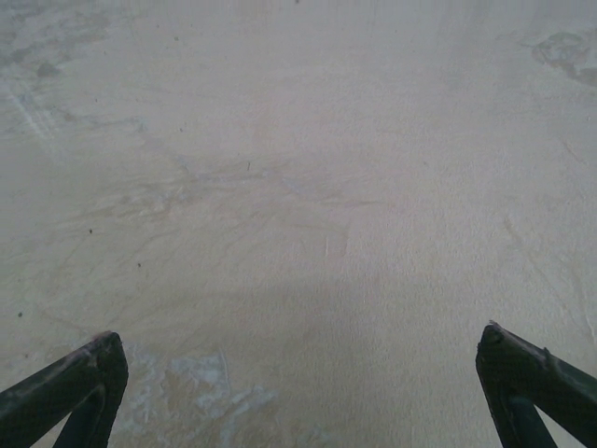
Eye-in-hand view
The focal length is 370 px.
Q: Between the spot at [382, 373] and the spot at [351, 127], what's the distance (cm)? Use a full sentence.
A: The segment joining the spot at [382, 373] and the spot at [351, 127] has a length of 14.4 cm.
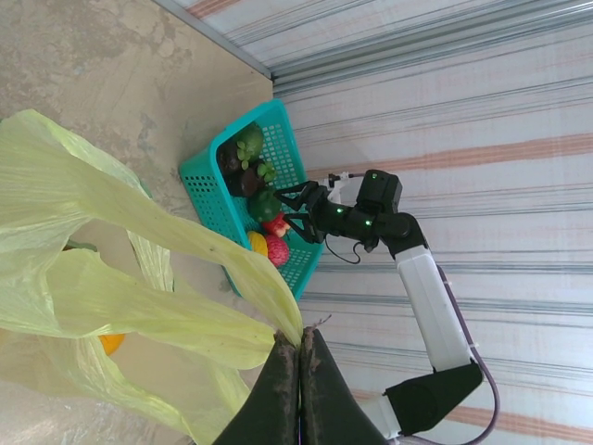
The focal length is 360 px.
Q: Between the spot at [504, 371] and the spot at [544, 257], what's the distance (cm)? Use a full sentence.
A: The segment joining the spot at [504, 371] and the spot at [544, 257] has a length of 23.7 cm.
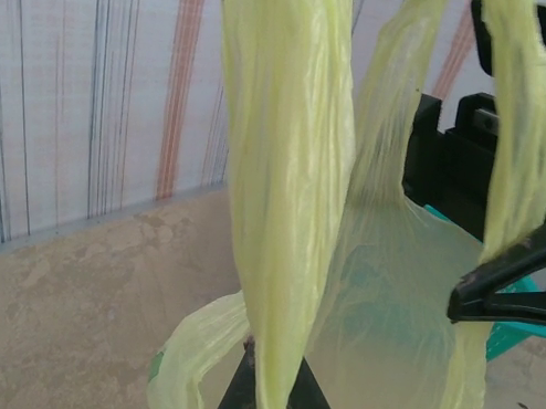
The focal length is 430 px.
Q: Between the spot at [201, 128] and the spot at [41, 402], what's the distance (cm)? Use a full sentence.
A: The segment joining the spot at [201, 128] and the spot at [41, 402] has a length of 48.3 cm.
